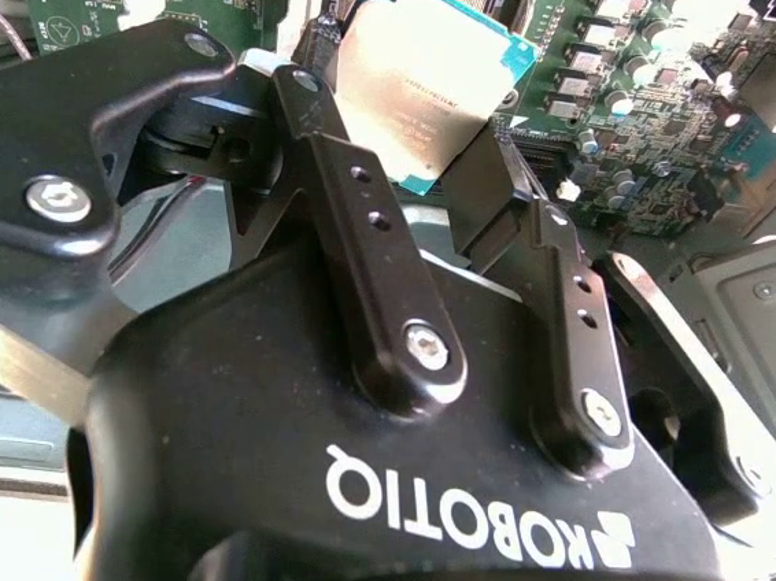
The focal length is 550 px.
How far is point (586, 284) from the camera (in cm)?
9.2
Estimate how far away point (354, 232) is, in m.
0.070
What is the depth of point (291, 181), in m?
0.088
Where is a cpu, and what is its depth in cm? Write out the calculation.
Location: (435, 66)
Edge pixels: (343, 40), (483, 124)
Size in pixels = sqrt((483 - 343)**2 + (124 - 40)**2) = 163 px
Real size ~ 4.0 cm
Depth = focal length * real size / size in pixels = 550 * 4.0 / 163 = 13.5 cm
